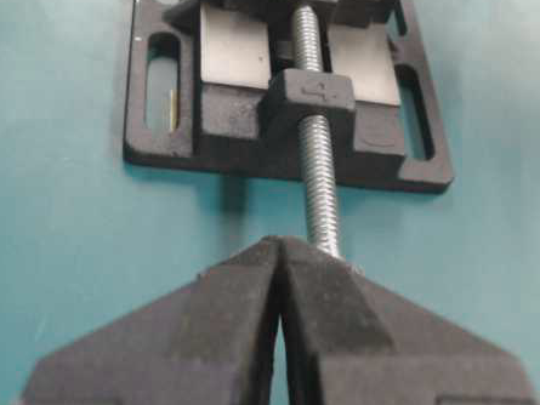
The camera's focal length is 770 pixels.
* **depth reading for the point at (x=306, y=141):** 13.2 inches
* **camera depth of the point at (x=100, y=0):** 17.0 inches
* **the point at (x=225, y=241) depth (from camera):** 13.7 inches
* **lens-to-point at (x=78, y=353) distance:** 3.4 inches
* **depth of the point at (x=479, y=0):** 20.3 inches
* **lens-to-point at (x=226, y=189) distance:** 14.5 inches
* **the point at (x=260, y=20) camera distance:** 15.9 inches
